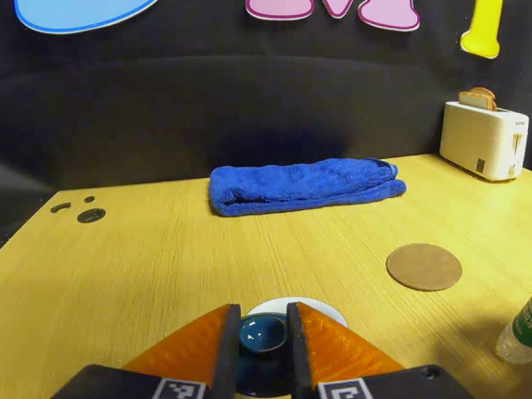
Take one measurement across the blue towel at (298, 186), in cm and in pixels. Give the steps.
True size ≈ 34.1 cm
Edge pixels: (208, 193), (395, 179)
Size in the image = √((395 − 208)² + (193 − 179)²) = 188 px
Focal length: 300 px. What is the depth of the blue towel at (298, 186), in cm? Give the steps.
Distance = focal length × true size / size in the image = 300 × 34.1 / 188 = 54.4 cm
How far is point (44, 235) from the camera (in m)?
0.406
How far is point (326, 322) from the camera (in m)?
0.115
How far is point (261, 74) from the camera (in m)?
0.508
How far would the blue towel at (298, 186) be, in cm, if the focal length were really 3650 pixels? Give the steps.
Distance = focal length × true size / size in the image = 3650 × 34.1 / 188 = 662.0 cm
